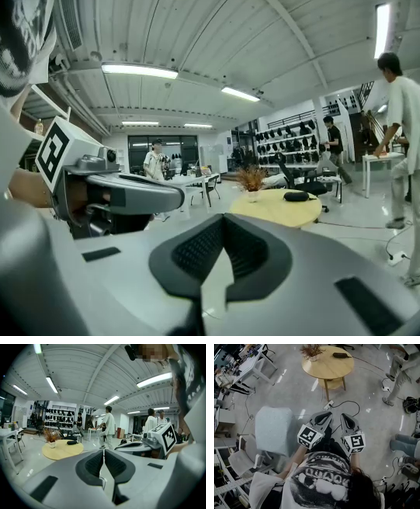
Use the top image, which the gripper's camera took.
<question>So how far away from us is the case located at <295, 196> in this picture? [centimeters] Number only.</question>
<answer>63.2</answer>
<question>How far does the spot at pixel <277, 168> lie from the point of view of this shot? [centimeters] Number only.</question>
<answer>362.6</answer>
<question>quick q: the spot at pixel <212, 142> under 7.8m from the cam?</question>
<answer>Yes.</answer>
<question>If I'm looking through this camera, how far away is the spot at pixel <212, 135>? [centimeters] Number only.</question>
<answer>520.8</answer>
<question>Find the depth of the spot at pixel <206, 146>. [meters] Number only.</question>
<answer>5.073</answer>
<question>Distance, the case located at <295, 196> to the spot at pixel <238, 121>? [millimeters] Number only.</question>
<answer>4552</answer>
